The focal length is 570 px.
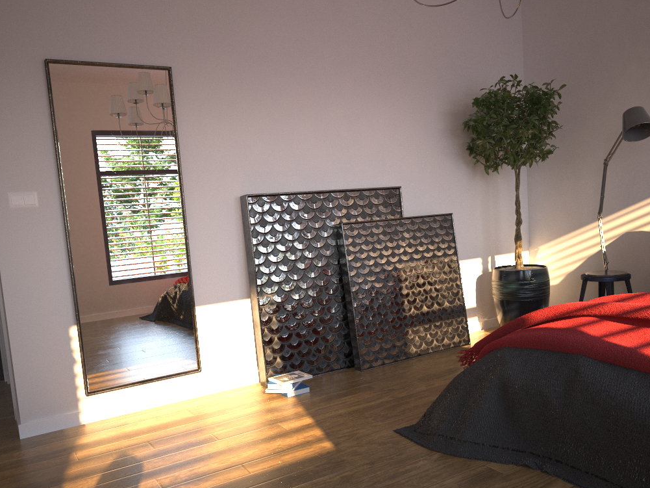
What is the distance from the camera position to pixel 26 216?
3.08m

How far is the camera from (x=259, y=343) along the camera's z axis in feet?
12.1

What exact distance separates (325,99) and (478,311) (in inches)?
86.3

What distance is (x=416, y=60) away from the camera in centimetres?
446

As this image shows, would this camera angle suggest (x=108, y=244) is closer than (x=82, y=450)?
No

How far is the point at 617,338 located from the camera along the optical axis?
2.27m

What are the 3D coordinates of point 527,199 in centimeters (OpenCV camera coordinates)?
(180, -40, 514)

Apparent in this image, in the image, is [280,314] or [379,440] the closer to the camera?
[379,440]

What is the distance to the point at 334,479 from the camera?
7.67 feet

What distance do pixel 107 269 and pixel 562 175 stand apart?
3.64m

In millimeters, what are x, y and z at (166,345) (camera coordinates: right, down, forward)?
(-962, 615, 3461)

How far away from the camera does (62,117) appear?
124 inches

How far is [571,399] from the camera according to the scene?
2.18 metres

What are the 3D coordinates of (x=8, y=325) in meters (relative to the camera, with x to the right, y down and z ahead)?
(-1.69, 0.43, 3.04)

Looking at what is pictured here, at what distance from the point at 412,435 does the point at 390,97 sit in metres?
2.57

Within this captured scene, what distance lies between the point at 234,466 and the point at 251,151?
2.01 meters

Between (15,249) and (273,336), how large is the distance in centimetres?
157

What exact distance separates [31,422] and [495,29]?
4.47 m

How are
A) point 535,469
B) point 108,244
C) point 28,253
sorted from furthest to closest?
point 108,244
point 28,253
point 535,469

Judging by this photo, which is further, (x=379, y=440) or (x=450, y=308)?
(x=450, y=308)

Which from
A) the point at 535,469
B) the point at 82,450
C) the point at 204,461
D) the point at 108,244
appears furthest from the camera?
the point at 108,244

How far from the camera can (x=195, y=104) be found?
3.56m

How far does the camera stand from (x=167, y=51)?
3.47m
